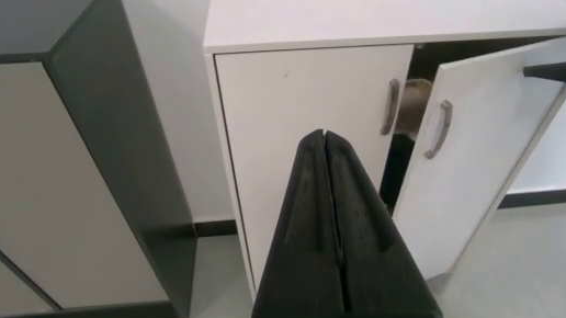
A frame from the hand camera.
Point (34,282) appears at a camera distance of 69.1 cm.
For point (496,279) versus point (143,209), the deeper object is point (496,279).
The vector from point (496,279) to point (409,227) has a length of 48.3 cm.
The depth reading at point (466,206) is 66.1 cm.
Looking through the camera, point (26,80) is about 41.0 cm away.
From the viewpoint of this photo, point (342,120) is 48.3 cm away.
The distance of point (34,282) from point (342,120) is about 66.1 cm.
